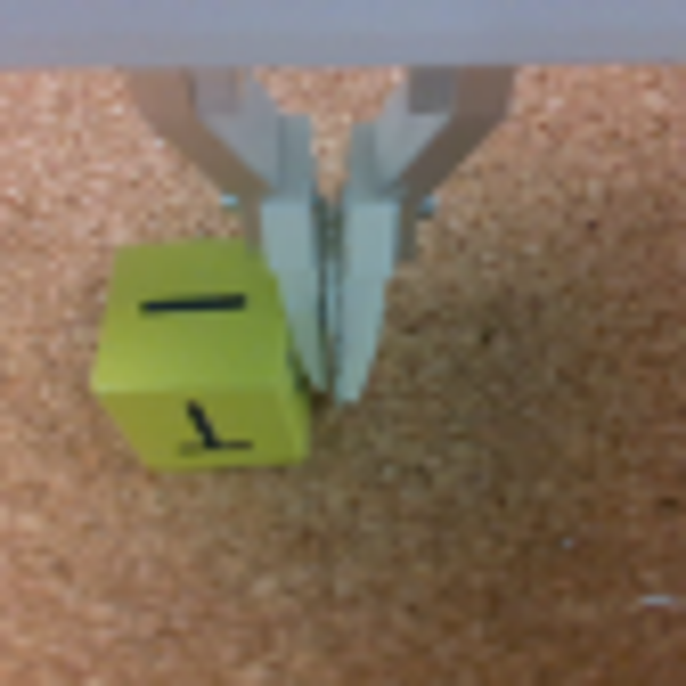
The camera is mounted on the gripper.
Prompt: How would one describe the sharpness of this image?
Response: Blurry and low in resolution.

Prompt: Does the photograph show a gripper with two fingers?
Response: Yes, a gripper with two fingers is visible.

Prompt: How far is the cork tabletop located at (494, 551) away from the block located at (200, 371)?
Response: about 3.5 in

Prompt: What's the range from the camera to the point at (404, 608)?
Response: about 6.3 in

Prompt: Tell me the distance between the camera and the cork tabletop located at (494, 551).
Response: about 6.5 in

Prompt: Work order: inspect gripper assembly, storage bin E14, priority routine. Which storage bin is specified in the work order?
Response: The work order specifies storage bin E14.

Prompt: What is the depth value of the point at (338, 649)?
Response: about 6.2 in

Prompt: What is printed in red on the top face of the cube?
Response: The mark there is black, not red.

